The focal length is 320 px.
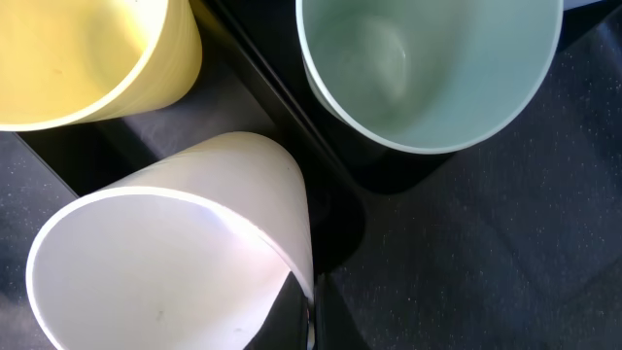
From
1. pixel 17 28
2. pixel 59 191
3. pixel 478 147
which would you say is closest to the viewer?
pixel 17 28

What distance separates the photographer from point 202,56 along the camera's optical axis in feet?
0.532

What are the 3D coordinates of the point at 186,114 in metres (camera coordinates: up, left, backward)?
(0.033, 0.064, -0.165)

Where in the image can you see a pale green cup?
[427, 67]

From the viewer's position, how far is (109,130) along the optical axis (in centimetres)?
16.2

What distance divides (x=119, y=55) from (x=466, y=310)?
0.800ft

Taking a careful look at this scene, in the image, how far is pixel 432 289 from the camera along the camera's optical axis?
0.198 m

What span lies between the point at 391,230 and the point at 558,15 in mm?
128

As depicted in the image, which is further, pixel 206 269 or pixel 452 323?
pixel 452 323

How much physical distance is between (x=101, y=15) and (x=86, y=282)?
12.0 centimetres

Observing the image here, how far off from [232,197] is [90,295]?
2.20 inches

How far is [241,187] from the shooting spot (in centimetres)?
8.4

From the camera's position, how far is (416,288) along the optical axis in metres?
0.197

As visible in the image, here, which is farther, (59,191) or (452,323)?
(452,323)

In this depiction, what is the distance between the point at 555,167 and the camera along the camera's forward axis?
195mm

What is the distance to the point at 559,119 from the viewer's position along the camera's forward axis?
0.189m

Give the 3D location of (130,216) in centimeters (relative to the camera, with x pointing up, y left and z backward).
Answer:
(-1.3, 6.1, -10.8)

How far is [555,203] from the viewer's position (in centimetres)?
19.9
